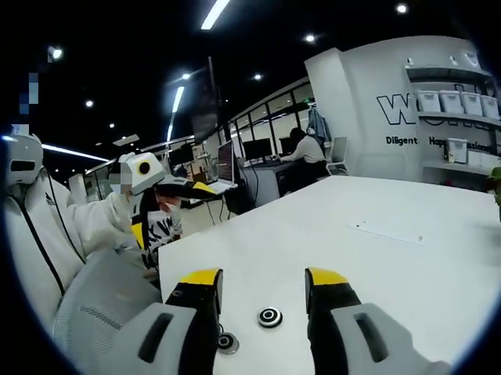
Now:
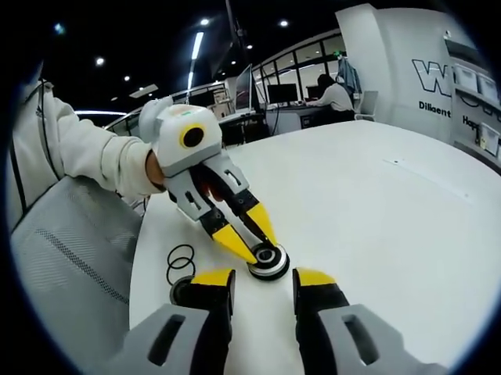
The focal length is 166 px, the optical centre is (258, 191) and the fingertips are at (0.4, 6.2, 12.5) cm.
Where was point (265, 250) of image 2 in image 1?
[267, 311]
